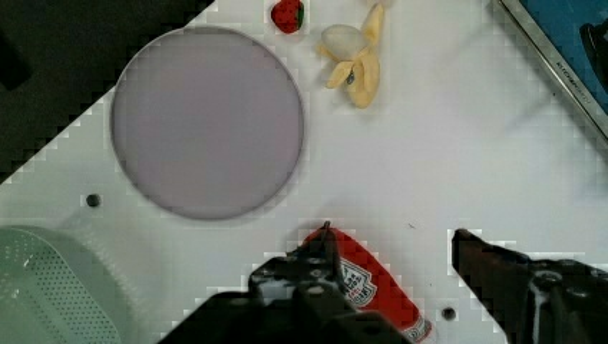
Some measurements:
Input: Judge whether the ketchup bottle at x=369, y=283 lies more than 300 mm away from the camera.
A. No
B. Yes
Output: B
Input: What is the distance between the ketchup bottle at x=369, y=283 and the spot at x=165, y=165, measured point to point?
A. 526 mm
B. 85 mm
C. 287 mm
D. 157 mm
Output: C
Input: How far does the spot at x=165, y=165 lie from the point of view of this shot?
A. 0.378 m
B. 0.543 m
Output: B
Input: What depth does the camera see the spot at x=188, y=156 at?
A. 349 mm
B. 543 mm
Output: B
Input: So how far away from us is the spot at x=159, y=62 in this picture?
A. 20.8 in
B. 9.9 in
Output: A
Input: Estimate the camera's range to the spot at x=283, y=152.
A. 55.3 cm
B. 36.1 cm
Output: A
